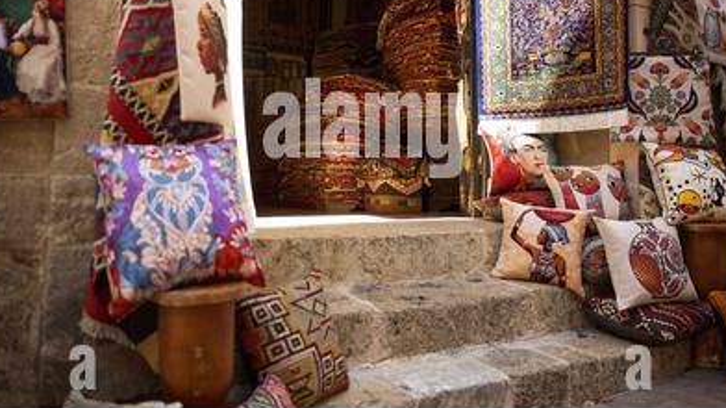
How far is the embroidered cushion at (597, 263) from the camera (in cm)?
305.5
